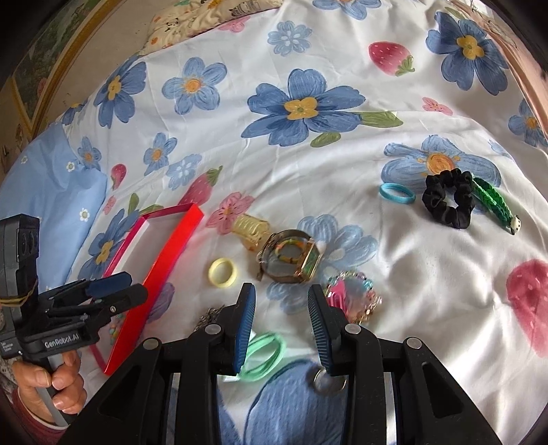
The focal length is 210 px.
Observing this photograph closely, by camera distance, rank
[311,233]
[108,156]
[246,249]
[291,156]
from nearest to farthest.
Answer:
[311,233], [246,249], [291,156], [108,156]

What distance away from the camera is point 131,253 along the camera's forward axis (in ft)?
1.227

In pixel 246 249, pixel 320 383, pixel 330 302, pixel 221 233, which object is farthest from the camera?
pixel 221 233

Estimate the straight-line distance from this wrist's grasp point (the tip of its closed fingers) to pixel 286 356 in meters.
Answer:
0.060

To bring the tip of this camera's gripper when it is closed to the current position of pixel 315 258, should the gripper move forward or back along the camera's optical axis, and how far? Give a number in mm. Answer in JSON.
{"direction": "forward", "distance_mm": 67}

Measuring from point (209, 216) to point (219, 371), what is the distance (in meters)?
0.277

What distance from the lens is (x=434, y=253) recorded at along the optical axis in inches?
5.94

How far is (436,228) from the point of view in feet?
0.520

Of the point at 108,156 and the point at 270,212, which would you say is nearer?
the point at 270,212

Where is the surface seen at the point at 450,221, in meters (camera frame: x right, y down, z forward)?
(0.162, -0.013, 0.148)

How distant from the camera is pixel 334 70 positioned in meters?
0.382

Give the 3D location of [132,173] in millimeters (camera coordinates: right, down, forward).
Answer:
(-486, -205, 565)

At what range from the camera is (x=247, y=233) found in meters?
0.222

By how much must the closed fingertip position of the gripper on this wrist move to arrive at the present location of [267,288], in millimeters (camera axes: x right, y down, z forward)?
(-11, 14, 68)

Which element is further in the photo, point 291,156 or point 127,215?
point 127,215

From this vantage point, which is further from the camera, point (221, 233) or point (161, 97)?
point (161, 97)

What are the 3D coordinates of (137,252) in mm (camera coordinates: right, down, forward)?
(-287, 37, 362)

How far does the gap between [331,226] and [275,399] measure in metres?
0.170

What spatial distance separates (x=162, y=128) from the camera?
49.2 centimetres

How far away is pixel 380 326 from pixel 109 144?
87.2 cm

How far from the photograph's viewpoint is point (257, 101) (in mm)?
444

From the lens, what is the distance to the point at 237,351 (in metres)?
0.070

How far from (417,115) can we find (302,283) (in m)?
0.388

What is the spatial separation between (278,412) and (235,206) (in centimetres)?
26.1

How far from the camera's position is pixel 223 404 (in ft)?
0.392

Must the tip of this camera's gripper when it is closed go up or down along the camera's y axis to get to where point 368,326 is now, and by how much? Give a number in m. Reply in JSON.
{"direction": "down", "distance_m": 0.033}

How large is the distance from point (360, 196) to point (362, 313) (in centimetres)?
12.9
